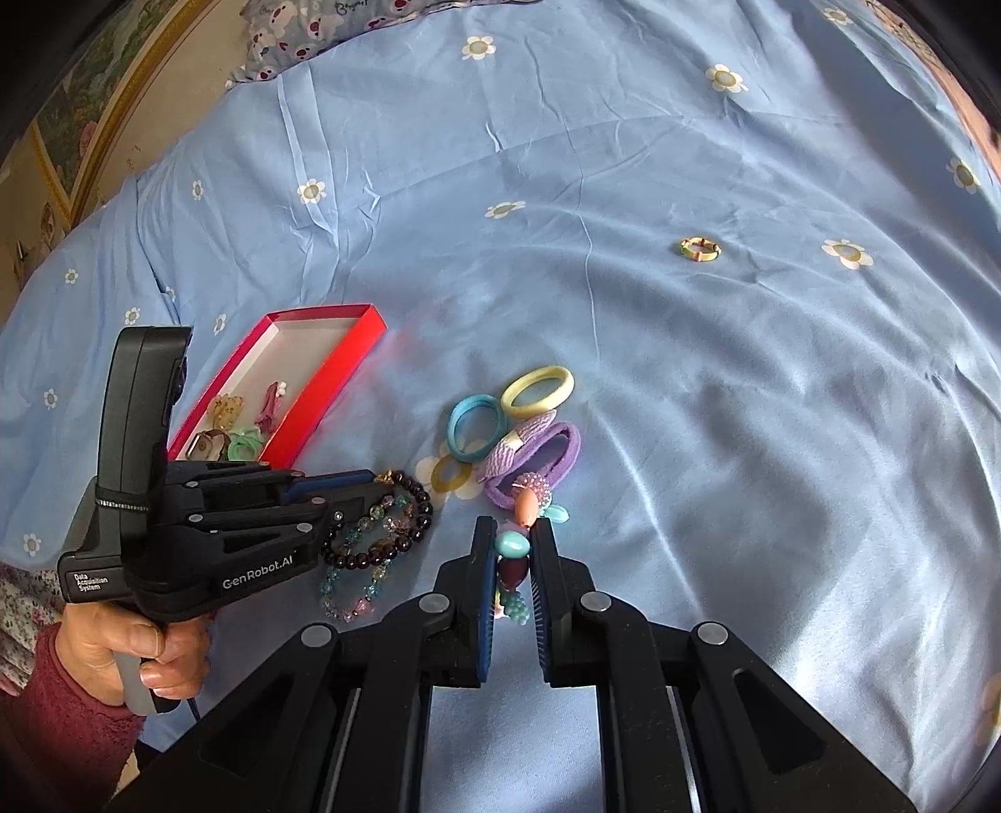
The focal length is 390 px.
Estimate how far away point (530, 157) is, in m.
0.370
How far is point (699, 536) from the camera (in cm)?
12.8
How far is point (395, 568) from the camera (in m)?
0.163
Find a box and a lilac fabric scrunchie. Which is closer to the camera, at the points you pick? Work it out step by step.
Box: pixel (307, 348), depth ~ 34.4 cm
Lilac fabric scrunchie: pixel (533, 436), depth ~ 17.2 cm
Depths: 17.2 < 34.4
Closer: lilac fabric scrunchie
